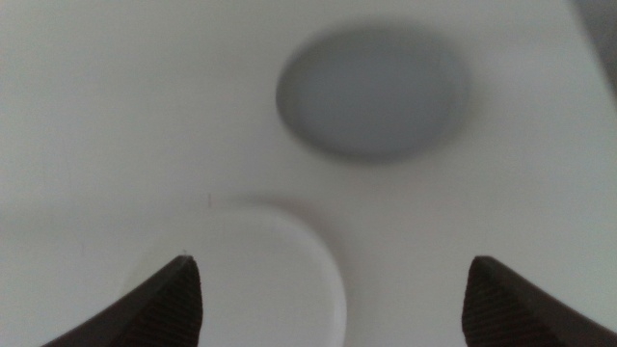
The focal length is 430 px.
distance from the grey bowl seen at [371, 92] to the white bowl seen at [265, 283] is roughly 21.5 cm
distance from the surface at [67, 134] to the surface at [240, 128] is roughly 19.6 cm
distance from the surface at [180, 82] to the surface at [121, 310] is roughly 43.9 cm
